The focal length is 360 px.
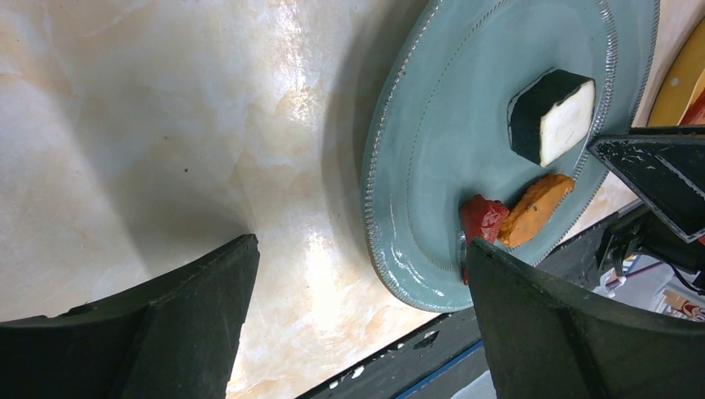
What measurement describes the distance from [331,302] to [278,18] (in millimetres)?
141

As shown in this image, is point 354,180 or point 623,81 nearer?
point 354,180

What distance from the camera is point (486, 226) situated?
0.20m

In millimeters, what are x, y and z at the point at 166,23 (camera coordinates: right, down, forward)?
(-56, -52, 105)

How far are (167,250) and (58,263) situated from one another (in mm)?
32

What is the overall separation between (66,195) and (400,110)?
0.396 ft

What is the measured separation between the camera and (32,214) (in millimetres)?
107

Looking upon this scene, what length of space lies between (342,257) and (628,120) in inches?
8.97

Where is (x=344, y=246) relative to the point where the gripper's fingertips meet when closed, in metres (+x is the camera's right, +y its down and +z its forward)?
(-0.007, 0.005, 0.035)

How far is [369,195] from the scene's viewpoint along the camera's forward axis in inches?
6.18

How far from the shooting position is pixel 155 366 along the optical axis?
0.08m

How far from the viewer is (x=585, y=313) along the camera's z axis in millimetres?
73

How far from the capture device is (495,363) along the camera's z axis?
116mm

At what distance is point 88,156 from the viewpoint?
0.11 m

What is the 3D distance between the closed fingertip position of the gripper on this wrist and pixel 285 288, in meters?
0.05

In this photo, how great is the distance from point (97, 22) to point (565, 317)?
13.8 cm

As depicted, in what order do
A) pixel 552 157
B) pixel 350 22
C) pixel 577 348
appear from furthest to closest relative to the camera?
pixel 552 157 > pixel 350 22 > pixel 577 348

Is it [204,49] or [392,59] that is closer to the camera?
[204,49]

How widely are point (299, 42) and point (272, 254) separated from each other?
0.09m

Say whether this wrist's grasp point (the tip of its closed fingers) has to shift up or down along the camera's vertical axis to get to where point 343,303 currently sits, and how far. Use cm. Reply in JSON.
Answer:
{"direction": "down", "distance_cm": 4.0}

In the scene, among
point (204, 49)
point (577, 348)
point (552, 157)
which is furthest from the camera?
point (552, 157)

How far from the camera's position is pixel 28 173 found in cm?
10.2

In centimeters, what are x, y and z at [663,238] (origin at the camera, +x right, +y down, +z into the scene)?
(35.0, 4.4, 40.7)

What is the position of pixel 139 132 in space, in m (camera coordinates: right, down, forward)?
(-0.069, -0.021, 0.113)

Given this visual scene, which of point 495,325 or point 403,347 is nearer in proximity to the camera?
point 495,325

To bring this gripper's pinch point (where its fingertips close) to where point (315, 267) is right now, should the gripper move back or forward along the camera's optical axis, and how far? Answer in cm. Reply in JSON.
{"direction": "forward", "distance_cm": 3.0}

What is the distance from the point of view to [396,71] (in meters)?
0.14
